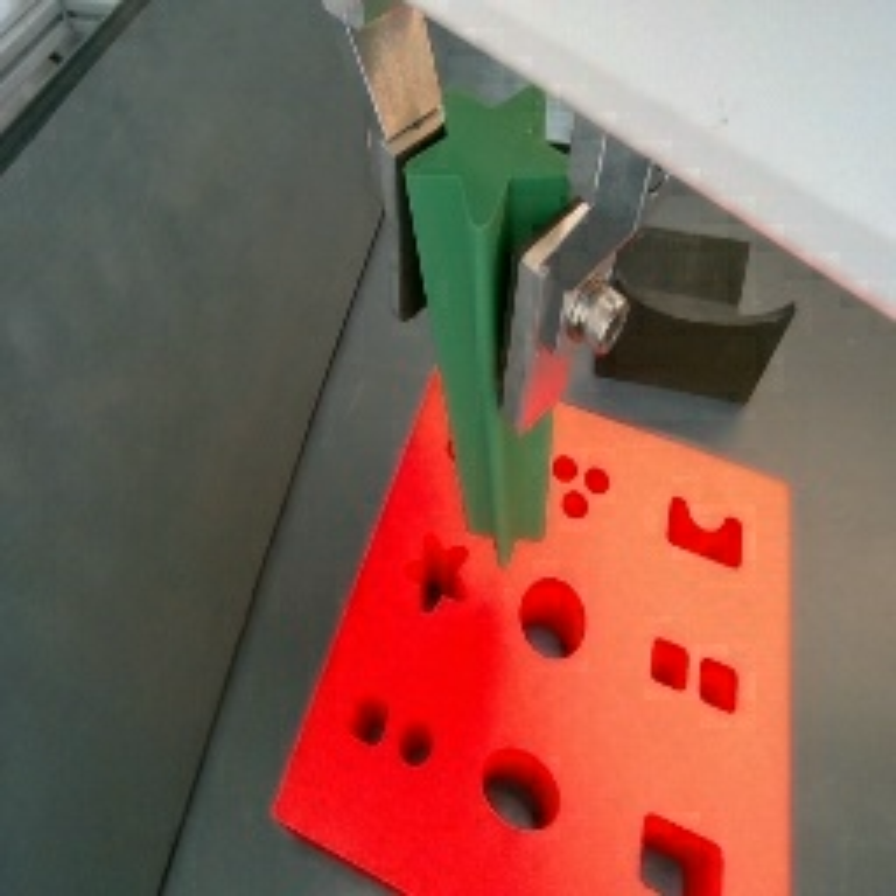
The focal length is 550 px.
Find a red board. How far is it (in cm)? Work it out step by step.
Position in the image: (659, 579)
Edge pixels: (337, 638), (789, 638)
Size in the image = 789 - 337 = 452 px
Physical size: about 24.2 cm
Depth = focal length * physical size / size in the image = 550 * 24.2 / 452 = 29.4 cm
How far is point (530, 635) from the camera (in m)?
0.335
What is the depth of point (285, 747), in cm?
31.8
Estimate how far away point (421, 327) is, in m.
0.466
